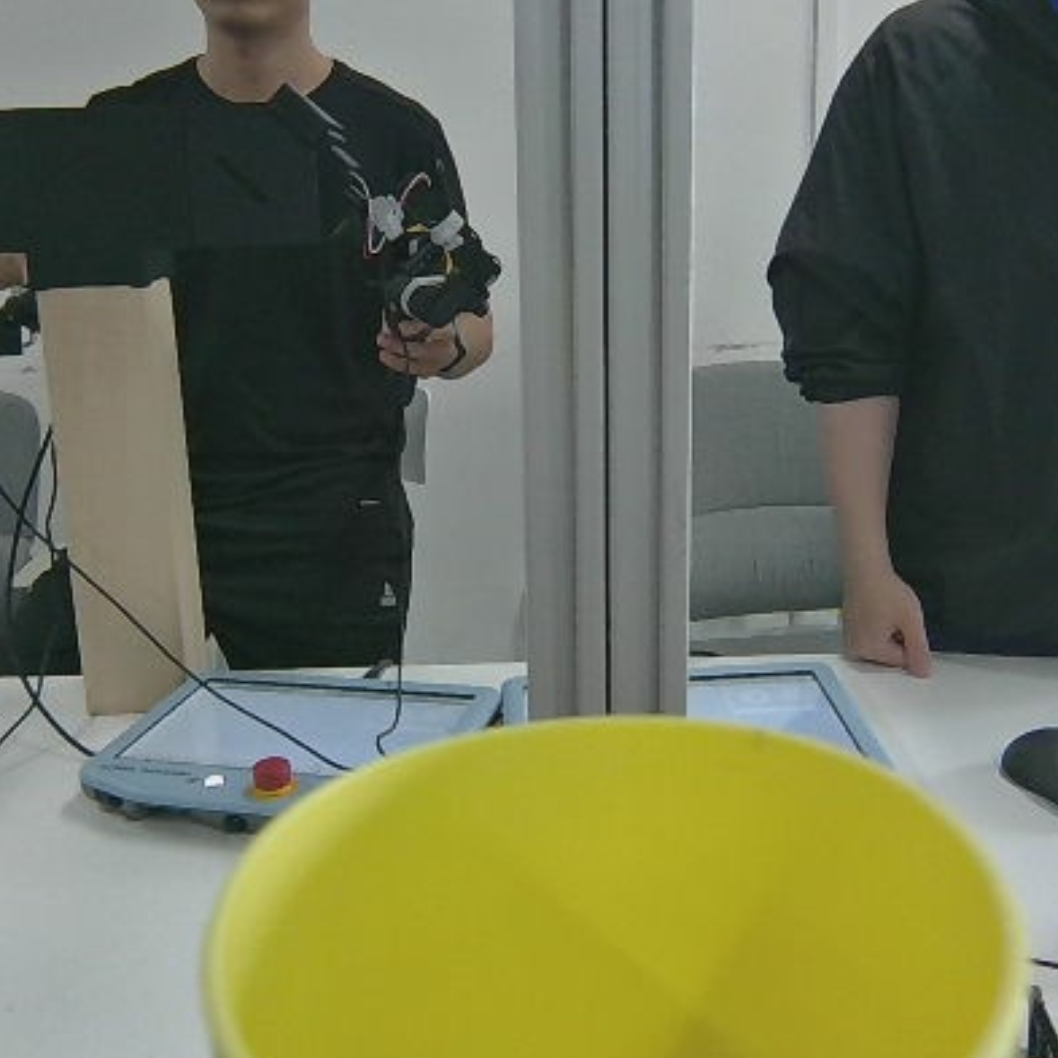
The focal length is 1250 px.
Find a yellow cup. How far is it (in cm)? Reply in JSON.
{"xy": [607, 908], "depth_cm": 15.4}
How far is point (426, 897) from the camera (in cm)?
14.5
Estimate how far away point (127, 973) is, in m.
0.792
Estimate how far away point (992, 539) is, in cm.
119.6
